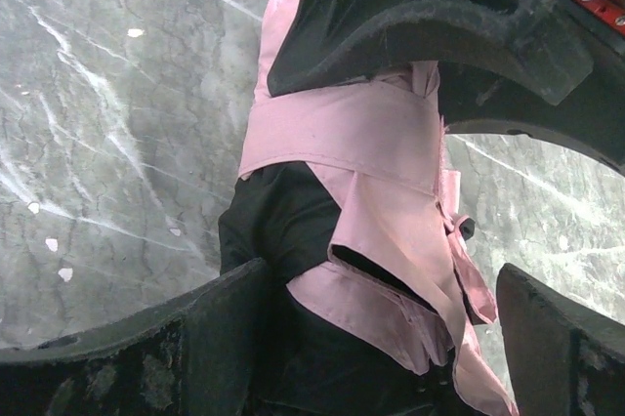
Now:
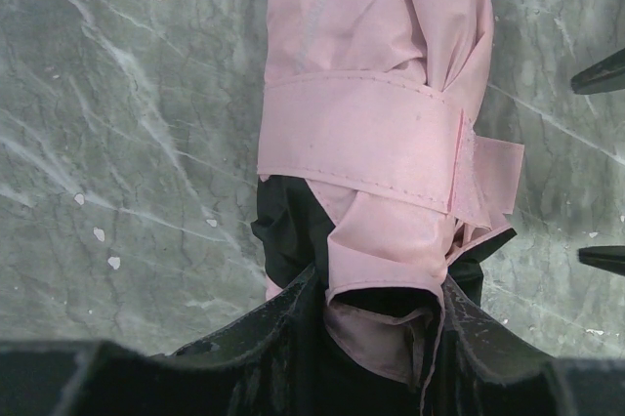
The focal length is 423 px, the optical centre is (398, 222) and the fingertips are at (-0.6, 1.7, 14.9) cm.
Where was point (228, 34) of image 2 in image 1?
[196, 67]
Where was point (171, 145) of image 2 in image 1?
[137, 158]
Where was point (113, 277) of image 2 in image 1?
[63, 290]
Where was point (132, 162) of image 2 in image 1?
[96, 173]
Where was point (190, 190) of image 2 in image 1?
[155, 200]
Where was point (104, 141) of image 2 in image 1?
[68, 152]
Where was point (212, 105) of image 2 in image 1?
[180, 124]
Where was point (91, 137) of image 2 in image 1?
[55, 148]
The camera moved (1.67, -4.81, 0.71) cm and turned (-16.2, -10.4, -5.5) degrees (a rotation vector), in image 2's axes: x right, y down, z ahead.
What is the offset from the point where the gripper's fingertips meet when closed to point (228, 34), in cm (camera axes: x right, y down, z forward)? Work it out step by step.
Match in image 1: (196, 67)
Lens distortion: small
Corrected for the turn = (196, 67) rotated by (16.2, 10.4, 5.5) degrees = (282, -89)
Disparity in y = -89 - 34 = -123 px
Pixels from centre = -89 - 222 = -311 px
Depth = (focal length × move down - pixels from centre × move ahead) / disparity = (423 × (-4.81) - (-311) × 0.71) / (-123) = (-2034.63 - (-220.81)) / (-123) = -1813.82 / (-123) = 14.7 cm
Right of the camera = (x - centre x) × depth / focal length = (228 - 398) × 14.7 / 423 = -5.9 cm
Down from the camera = (y - centre y) × depth / focal length = (34 - 222) × 14.7 / 423 = -6.5 cm
From the fingertips = (right, down, depth) - fingertips = (-5.9, -6.5, 14.7) - (-0.6, 1.7, 14.9) = (-5.3, -8.2, -0.2) cm
Would the fingertips close on that exact spot? no
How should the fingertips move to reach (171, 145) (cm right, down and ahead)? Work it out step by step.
Match in image 1: (137, 158)
Lens distortion: small
Corrected for the turn = (137, 158) rotated by (16.2, 10.4, 5.5) degrees = (228, 17)
Disparity in y = 17 - 145 = -128 px
Pixels from centre = 17 - 222 = -205 px
Depth = (focal length × move down - pixels from centre × move ahead) / disparity = (423 × (-4.81) - (-205) × 0.71) / (-128) = (-2034.63 - (-145.55)) / (-128) = -1889.08 / (-128) = 14.8 cm
Right of the camera = (x - centre x) × depth / focal length = (171 - 398) × 14.8 / 423 = -7.9 cm
Down from the camera = (y - centre y) × depth / focal length = (145 - 222) × 14.8 / 423 = -2.7 cm
From the fingertips = (right, down, depth) - fingertips = (-7.9, -2.7, 14.8) - (-0.6, 1.7, 14.9) = (-7.3, -4.4, -0.1) cm
Would the fingertips close on that exact spot? no
